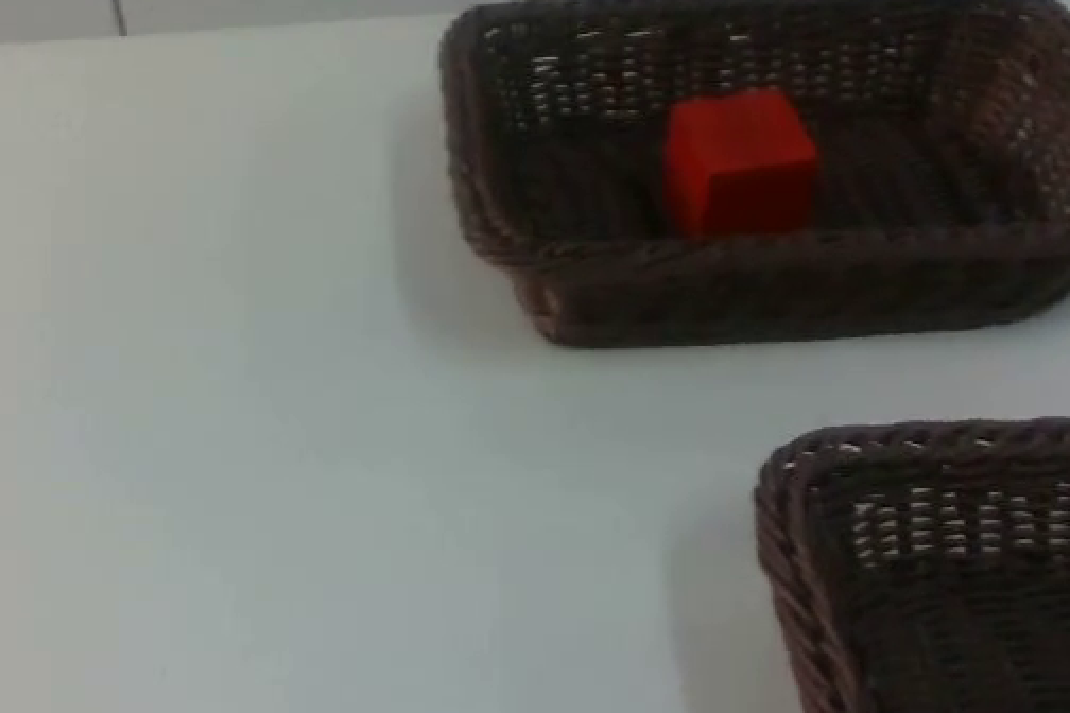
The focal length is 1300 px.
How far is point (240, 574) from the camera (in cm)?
49.6
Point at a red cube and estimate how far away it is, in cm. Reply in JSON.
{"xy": [735, 164], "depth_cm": 53.7}
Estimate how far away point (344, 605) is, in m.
0.485
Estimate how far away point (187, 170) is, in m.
0.662
